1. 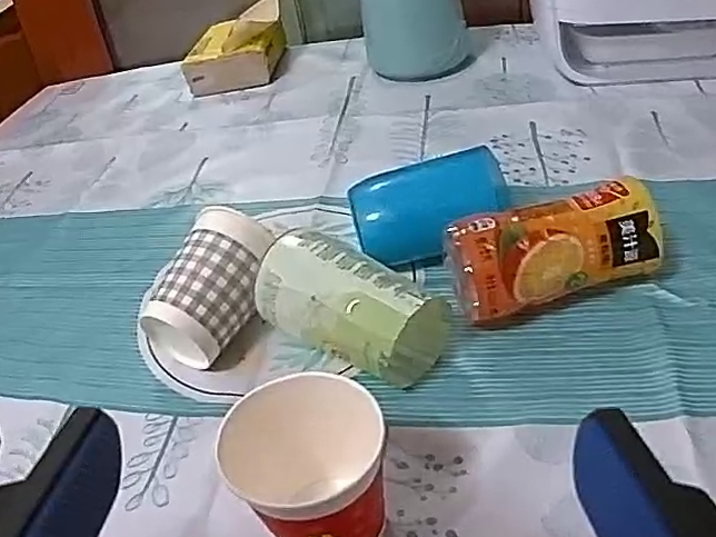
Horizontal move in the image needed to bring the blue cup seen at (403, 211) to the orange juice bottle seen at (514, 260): right.
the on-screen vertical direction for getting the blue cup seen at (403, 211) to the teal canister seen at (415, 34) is up
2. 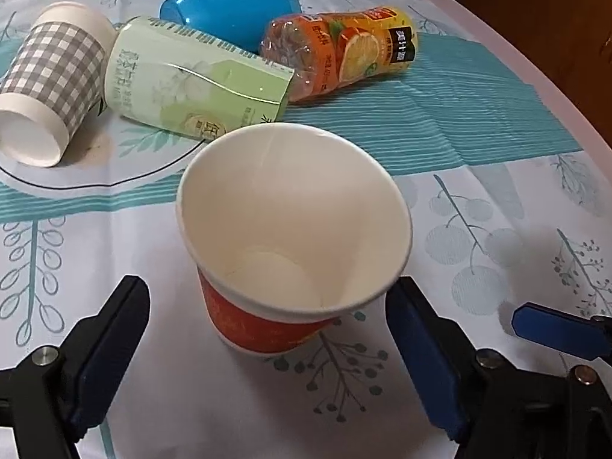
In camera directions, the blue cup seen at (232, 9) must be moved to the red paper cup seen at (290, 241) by 3 cm to the right, 16 cm down and 10 cm back.
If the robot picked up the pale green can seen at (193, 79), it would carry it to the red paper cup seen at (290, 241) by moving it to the right in the frame.
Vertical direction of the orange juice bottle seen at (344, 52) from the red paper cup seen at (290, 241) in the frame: up
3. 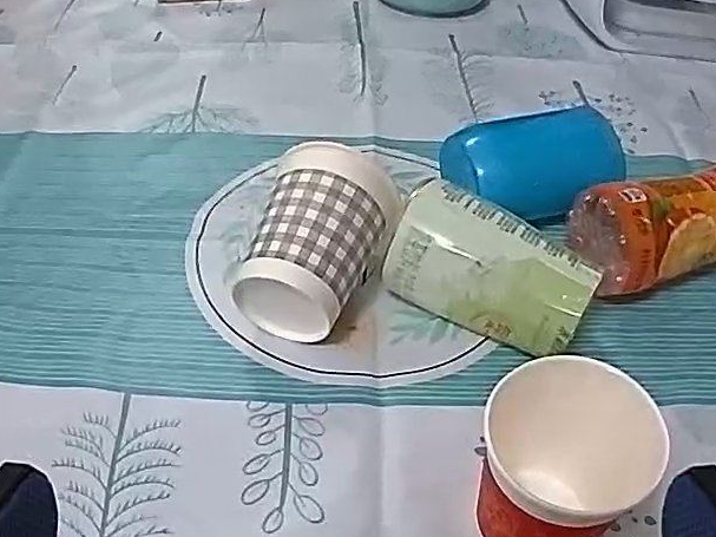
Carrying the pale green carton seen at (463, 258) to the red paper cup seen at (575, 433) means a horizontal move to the right in the frame.
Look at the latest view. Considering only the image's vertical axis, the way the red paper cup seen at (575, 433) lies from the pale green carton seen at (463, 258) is down.
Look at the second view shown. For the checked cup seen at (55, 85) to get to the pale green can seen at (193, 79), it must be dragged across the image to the right.
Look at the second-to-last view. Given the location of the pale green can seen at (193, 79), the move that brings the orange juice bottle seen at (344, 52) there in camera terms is 9 cm to the left, 4 cm down and 5 cm back.
